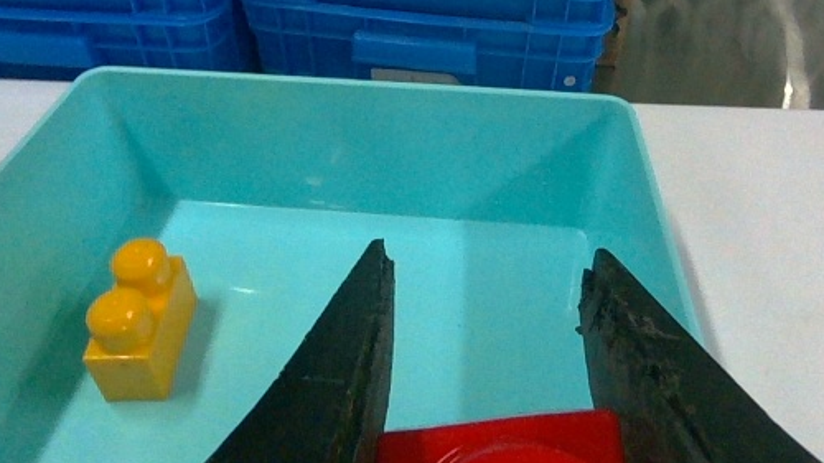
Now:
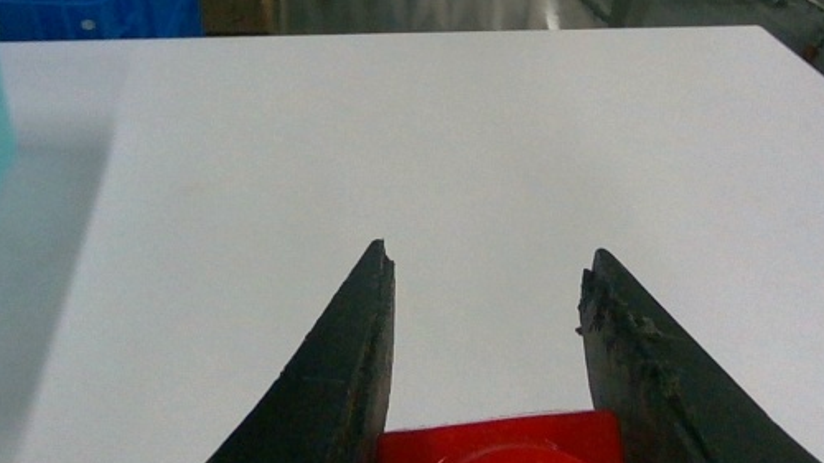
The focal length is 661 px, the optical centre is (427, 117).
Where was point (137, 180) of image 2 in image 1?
[744, 294]
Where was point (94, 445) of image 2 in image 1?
out of view
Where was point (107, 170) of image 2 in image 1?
[705, 278]
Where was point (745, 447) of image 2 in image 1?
on the gripper
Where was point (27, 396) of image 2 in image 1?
out of view
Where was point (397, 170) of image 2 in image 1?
out of view
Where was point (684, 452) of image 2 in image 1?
on the gripper
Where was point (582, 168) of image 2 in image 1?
out of view
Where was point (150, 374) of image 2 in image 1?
out of view
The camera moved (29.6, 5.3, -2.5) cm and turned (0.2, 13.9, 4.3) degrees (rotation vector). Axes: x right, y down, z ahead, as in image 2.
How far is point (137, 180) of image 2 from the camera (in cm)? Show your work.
In image 1: (744, 294)
Lens distortion: small
Corrected for the turn = (744, 294) rotated by (-0.2, -13.9, -4.3) degrees = (576, 265)
Disparity in x = 576 − 137 = 439 px
Pixels from centre = 576 − 427 = 149 px
Depth = (focal length × move right − pixels from centre × move ahead) / disparity = (661 × 29.6 − 149 × (-2.5)) / 439 = (19565.6 − (-372.5)) / 439 = 19938.1 / 439 = 45.4 cm
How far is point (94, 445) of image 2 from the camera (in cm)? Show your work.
In image 1: out of view, so can't triangulate
Estimated depth ≈ 31.0 cm
